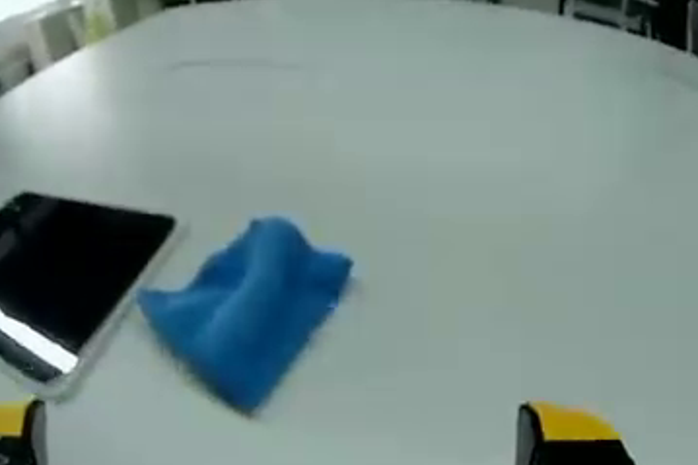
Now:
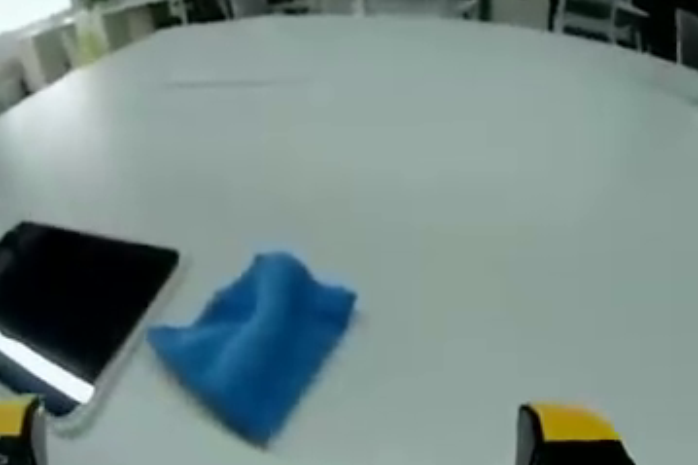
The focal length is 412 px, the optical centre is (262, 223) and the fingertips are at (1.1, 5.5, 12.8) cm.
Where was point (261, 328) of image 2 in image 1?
[253, 294]
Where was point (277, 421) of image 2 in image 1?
[266, 388]
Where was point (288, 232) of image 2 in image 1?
[285, 202]
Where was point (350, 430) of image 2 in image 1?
[343, 402]
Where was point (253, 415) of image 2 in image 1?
[243, 382]
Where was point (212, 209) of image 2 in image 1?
[211, 178]
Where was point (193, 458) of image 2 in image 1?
[179, 427]
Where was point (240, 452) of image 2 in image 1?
[227, 421]
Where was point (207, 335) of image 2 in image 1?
[197, 300]
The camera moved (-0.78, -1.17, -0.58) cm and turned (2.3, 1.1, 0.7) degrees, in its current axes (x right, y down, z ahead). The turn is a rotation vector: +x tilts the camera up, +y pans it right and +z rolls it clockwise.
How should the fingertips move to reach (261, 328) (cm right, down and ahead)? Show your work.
Match in image 1: (253, 294)
Lens distortion: too large to triangulate
Depth by eye ≈ 22.0 cm
Right of the camera ≈ 0.0 cm
Down from the camera ≈ 5.8 cm
From the fingertips = (right, down, depth) − fingertips = (0.0, 5.8, 22.0) − (1.1, 5.5, 12.8) = (-1.1, 0.3, 9.2) cm
Between the fingers? no
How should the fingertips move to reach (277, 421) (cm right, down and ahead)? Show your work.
Match in image 1: (266, 388)
Lens distortion: large, but it mostly cancels out here
Without the rotation = (266, 388) rotated by (-2.3, -1.1, -0.7) degrees = (260, 407)
Shift in x = 260 − 277 = -17 px
Pixels from centre = 260 − 262 = -2 px
Depth = (focal length × move right − pixels from centre × move ahead) / shift = (412 × (-0.78) − (-2) × (-0.58)) / (-17) = (-321.36 − 1.16) / (-17) = -322.52 / (-17) = 19.0 cm
Right of the camera ≈ 0.7 cm
Down from the camera ≈ 10.0 cm
From the fingertips = (right, down, depth) − fingertips = (0.7, 10.0, 19.0) − (1.1, 5.5, 12.8) = (-0.4, 4.5, 6.2) cm
Between the fingers? no
